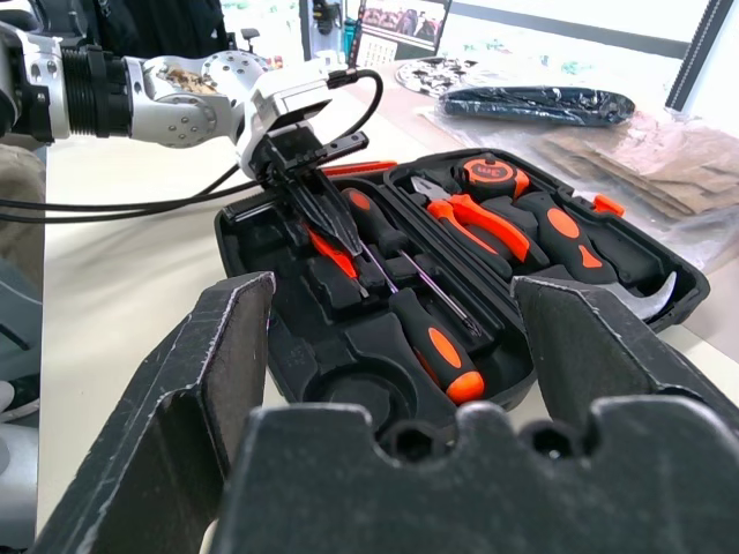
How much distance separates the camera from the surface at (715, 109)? It's 71.4 centimeters away.
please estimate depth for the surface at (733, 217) It's 41.8 centimeters away.
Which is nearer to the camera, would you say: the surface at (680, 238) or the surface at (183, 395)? The surface at (183, 395) is in front.
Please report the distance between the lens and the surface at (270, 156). That's 33.3 centimeters.
